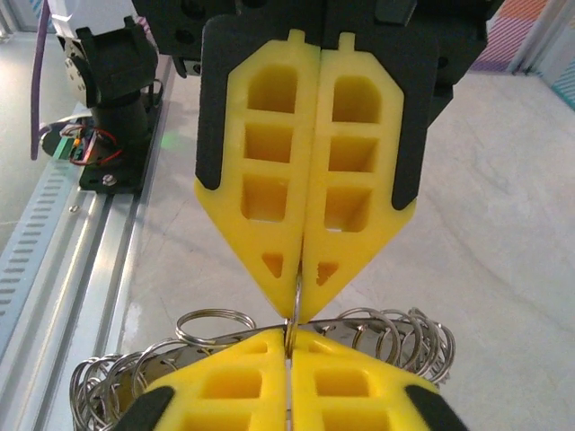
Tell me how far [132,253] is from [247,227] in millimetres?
317

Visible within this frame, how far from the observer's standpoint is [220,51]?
0.075 metres

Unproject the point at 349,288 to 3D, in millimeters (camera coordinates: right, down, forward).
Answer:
(66, 73, 356)

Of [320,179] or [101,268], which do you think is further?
[101,268]

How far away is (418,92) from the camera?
7.6cm

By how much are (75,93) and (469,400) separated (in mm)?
493

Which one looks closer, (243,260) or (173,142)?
(243,260)

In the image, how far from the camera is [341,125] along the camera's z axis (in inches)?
3.01

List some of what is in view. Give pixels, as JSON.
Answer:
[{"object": "thin silvery keyring", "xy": [296, 307]}]

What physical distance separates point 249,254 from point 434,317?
320mm

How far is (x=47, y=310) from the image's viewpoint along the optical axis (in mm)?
314

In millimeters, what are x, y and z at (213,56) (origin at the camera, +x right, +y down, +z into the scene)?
(-15, -34, 75)

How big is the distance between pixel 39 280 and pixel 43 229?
6.3 cm

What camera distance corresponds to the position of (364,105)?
8.1cm

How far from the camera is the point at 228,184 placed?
78mm

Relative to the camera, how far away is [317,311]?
0.082 m

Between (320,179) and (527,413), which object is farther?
(527,413)

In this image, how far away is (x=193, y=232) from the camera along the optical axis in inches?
15.08
